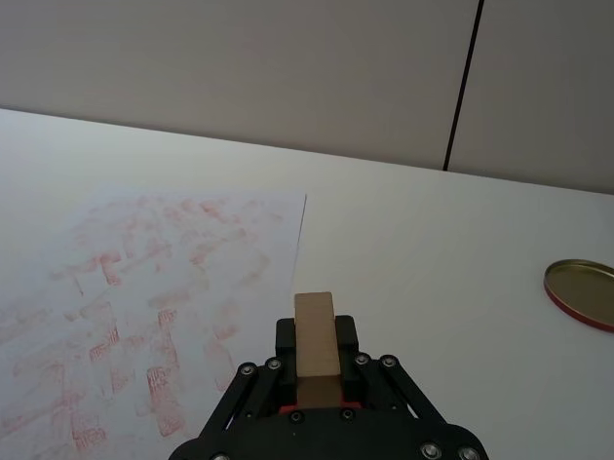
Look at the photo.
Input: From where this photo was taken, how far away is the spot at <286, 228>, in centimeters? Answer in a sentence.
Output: The spot at <286, 228> is at a depth of 31.9 centimeters.
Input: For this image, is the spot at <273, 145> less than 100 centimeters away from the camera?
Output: yes
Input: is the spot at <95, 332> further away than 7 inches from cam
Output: yes
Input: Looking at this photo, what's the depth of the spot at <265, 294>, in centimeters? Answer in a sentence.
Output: The spot at <265, 294> appears at a camera distance of 26.0 centimeters.
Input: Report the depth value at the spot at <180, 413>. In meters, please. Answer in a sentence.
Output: The range from the camera to the spot at <180, 413> is 0.193 meters.
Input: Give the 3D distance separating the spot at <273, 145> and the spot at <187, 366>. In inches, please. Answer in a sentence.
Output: As the crow flies, the spot at <273, 145> to the spot at <187, 366> is 11.9 inches.
